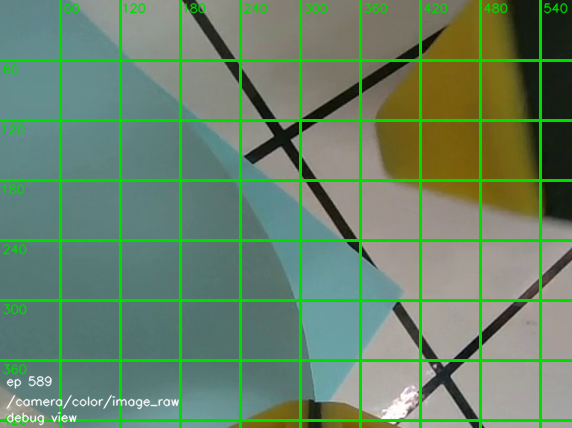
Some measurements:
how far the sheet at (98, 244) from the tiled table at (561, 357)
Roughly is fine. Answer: 173 millimeters
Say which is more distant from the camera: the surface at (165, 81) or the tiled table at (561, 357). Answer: the tiled table at (561, 357)
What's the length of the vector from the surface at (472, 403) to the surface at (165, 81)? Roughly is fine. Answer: 152 millimeters
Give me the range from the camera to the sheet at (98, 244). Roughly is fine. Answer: 148 millimeters
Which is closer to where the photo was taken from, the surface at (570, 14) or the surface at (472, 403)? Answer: the surface at (570, 14)
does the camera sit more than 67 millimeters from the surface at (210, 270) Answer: yes
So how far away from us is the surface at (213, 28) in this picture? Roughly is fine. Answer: 165 millimeters
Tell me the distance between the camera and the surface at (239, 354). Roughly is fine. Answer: 152 millimeters
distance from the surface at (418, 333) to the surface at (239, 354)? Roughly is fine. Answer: 64 millimeters
